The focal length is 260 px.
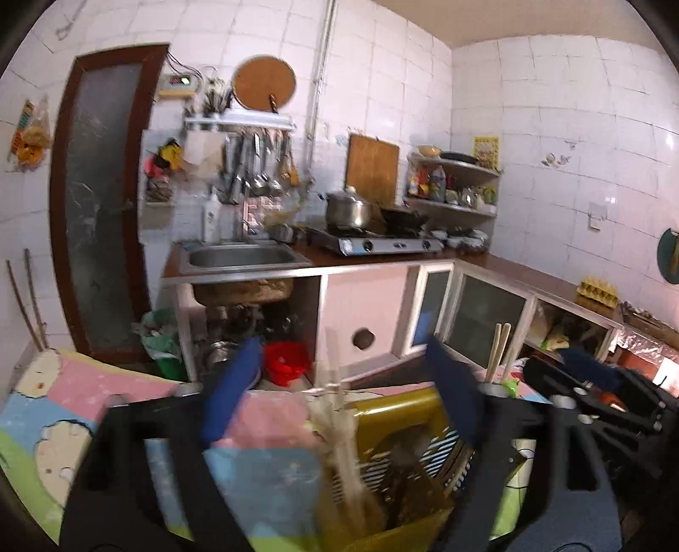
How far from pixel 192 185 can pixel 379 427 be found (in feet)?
4.506

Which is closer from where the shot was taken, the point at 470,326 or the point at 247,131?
the point at 247,131

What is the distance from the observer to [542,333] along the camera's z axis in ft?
3.570

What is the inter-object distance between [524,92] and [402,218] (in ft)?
5.083

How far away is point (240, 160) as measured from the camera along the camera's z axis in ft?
3.862

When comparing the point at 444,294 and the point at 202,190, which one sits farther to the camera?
the point at 444,294

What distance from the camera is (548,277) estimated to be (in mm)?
1343

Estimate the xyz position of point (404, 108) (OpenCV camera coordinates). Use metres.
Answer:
(0.488, -1.224, 1.674)

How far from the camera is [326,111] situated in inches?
54.63

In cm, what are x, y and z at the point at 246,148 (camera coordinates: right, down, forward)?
(-47.3, -62.0, 117.6)

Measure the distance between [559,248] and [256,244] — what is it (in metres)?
1.943

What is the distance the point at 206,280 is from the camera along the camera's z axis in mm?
791

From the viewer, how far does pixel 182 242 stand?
116.6 cm

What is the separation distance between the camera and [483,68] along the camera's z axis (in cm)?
152.0

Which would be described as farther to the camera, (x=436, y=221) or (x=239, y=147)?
(x=436, y=221)

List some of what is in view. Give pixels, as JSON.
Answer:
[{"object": "blurred pale chopstick", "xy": [344, 429]}]

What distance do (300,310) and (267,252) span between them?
0.316m

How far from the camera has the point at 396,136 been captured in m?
1.710
